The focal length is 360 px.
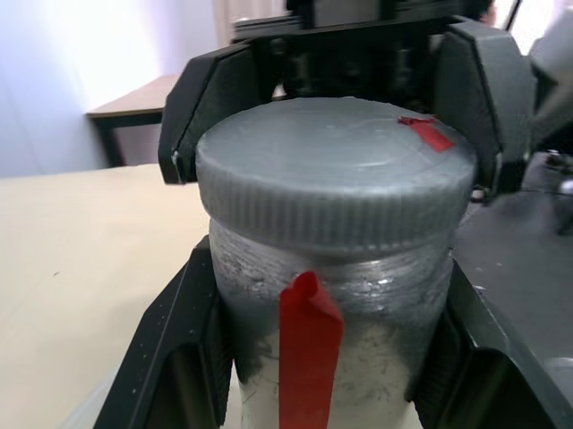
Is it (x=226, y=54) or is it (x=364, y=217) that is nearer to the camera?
(x=364, y=217)

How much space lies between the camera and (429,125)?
0.065m

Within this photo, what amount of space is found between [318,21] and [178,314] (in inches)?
3.59

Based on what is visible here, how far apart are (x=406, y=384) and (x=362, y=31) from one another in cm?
9.0

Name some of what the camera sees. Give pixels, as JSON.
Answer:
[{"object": "jar", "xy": [336, 340]}]

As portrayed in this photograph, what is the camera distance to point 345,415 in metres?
0.067

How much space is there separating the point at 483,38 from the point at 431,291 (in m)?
0.051

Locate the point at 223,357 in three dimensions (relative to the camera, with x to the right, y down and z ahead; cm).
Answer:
(-1.2, 2.9, 6.9)

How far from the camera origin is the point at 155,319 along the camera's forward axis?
0.202 feet

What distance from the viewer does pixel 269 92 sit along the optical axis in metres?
0.112

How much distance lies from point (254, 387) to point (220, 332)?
0.015 meters

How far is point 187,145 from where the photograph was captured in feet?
0.226

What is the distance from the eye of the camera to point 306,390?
0.203ft

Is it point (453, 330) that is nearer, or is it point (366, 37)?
point (453, 330)

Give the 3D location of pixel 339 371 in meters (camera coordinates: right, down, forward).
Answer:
(0.009, 0.028, 0.061)

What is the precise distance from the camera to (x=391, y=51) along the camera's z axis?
0.102 metres

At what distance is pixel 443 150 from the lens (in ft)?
0.197

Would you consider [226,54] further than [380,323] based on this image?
Yes
